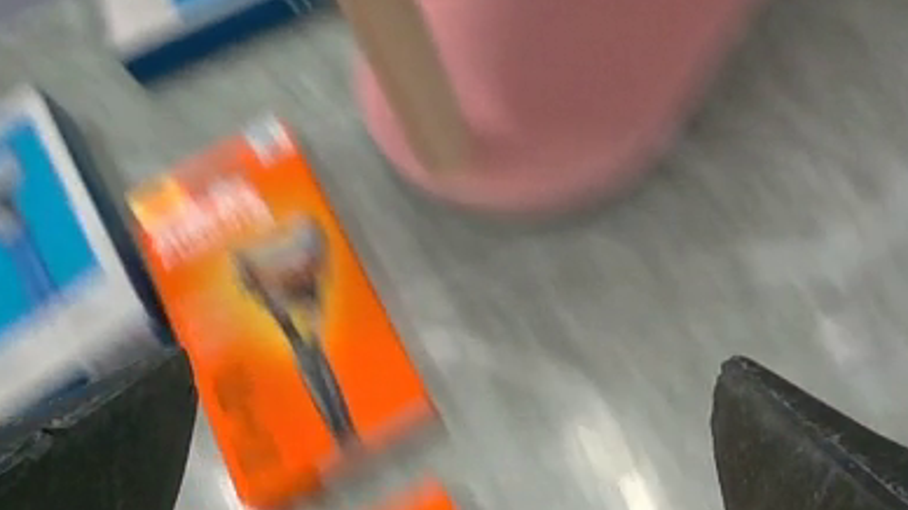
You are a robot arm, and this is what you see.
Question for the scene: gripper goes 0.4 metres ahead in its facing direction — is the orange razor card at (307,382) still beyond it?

no

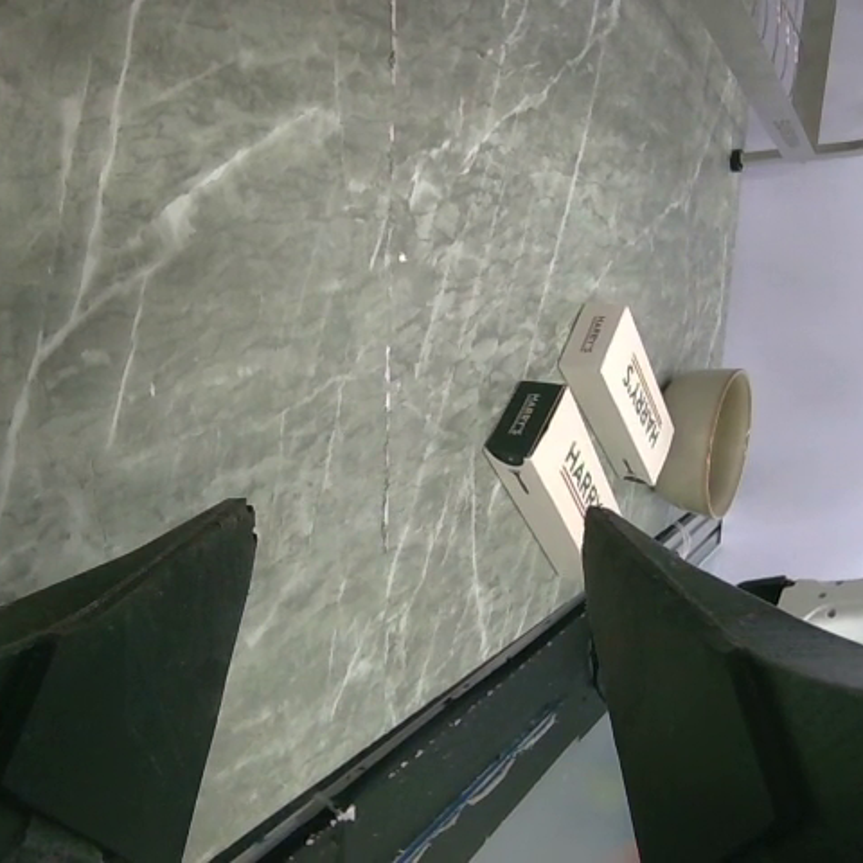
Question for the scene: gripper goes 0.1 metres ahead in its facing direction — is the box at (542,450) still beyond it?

yes

